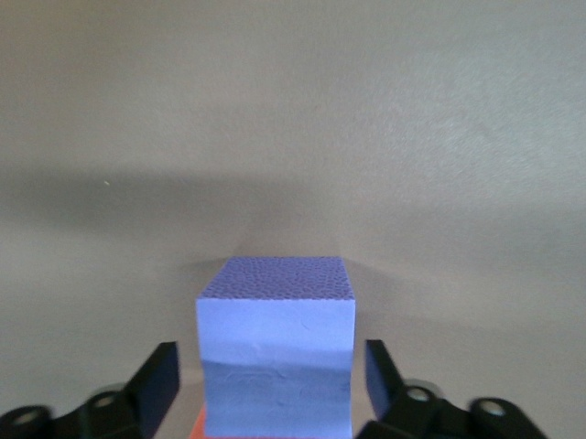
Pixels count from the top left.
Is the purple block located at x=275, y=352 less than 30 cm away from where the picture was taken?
yes
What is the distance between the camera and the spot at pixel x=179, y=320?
19.0 cm
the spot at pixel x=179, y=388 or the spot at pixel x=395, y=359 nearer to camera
the spot at pixel x=179, y=388
